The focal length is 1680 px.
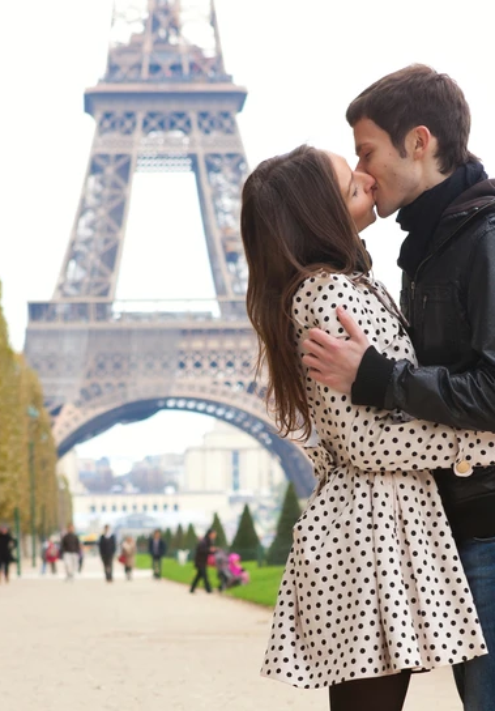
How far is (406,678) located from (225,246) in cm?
7485

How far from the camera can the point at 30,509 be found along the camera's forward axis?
228ft

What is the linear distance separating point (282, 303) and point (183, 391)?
74560 mm

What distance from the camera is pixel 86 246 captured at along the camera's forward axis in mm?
77894

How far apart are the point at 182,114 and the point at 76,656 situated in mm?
67564

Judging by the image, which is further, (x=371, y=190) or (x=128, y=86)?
(x=128, y=86)

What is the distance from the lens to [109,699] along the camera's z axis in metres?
10.6

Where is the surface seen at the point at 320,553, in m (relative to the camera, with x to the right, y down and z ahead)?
(0.15, 0.41, 3.44)

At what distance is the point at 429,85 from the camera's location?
347 cm

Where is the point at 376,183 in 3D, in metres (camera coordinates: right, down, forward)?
(0.27, -0.36, 3.56)

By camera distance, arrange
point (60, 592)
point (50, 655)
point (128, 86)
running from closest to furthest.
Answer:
point (50, 655)
point (60, 592)
point (128, 86)

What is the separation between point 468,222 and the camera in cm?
341

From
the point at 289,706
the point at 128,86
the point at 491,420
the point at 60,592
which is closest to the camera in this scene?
the point at 491,420

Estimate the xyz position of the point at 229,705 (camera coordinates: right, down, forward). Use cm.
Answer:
(-12, 220, 1045)

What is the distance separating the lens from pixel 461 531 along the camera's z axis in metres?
3.44

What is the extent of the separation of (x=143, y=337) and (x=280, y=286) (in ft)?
246

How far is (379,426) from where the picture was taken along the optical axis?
3.39m

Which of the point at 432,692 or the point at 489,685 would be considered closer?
the point at 489,685

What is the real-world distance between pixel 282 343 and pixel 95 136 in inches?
3070

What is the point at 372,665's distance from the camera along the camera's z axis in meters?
3.31

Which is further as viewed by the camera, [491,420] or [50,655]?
[50,655]

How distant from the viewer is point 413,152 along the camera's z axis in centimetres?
350

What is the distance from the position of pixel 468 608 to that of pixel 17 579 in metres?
43.4
